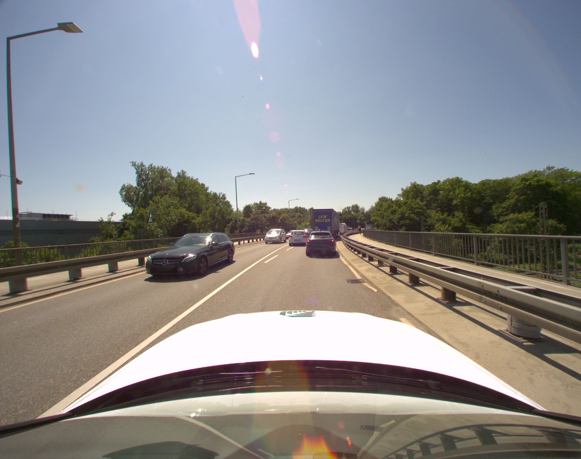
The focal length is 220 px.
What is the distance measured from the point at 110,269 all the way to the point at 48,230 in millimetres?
106674

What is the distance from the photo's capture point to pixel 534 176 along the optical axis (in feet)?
191

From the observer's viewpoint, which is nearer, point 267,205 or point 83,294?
point 83,294

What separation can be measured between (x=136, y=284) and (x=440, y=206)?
8196 centimetres

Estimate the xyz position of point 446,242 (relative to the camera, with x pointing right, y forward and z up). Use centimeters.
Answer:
(585, 839, -54)

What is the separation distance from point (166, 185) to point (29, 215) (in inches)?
2178

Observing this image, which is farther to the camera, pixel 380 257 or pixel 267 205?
pixel 267 205

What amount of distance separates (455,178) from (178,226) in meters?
84.3

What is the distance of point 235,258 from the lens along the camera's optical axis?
35.9 ft

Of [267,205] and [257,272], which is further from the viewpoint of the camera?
[267,205]

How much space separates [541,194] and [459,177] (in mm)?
18766

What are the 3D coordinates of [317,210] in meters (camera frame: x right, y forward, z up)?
(2.92, 27.54, 2.18)

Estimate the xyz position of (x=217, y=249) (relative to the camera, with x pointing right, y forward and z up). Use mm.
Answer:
(-3071, 8636, -823)

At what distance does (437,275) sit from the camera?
3.92m

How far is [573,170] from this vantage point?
63.8m

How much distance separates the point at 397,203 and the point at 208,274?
6819cm

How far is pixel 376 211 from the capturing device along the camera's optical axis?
68219mm

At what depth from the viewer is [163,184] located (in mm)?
69552

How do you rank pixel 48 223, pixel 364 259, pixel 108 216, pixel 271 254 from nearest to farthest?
pixel 364 259 < pixel 271 254 < pixel 108 216 < pixel 48 223

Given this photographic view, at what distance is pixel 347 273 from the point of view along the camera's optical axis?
7.38 metres

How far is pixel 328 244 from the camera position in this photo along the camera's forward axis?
38.3ft

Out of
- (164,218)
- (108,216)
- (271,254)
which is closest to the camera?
(271,254)

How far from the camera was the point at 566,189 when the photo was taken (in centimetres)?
5978
